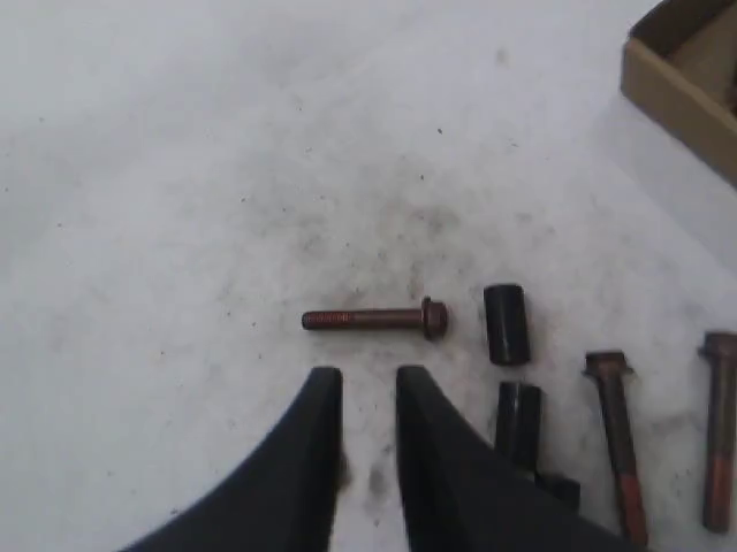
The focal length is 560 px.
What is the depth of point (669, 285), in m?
0.271
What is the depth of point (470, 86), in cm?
34.1
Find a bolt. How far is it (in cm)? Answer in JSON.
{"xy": [374, 319], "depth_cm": 29.7}
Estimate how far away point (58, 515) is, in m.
0.321
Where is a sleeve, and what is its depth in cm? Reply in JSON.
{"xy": [506, 326], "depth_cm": 27.0}
